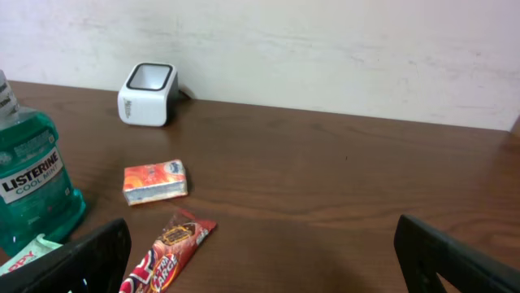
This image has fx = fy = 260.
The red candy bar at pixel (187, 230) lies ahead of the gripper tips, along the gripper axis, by 13.8 cm.
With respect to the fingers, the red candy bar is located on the left.
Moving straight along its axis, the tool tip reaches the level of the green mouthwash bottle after 12.2 cm.
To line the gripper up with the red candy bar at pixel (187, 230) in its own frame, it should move 7.3 cm to the left and 12.1 cm down.
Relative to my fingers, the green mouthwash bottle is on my left.
